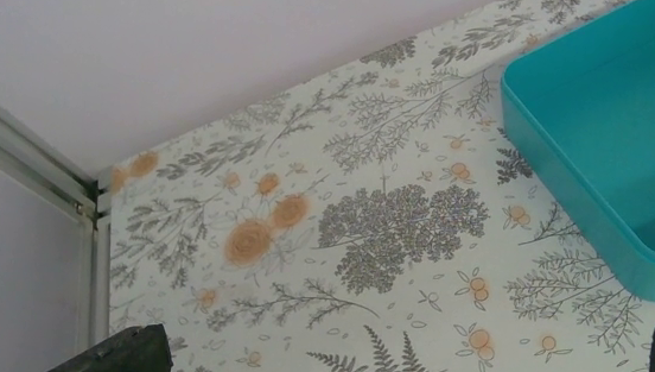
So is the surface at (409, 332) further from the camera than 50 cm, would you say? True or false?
false
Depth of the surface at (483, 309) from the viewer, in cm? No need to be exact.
approximately 33 cm
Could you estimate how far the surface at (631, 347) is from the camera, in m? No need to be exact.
approximately 0.29 m
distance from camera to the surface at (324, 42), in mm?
approximately 501 mm
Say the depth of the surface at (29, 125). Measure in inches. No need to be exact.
approximately 19 in
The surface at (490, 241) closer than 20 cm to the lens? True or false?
false
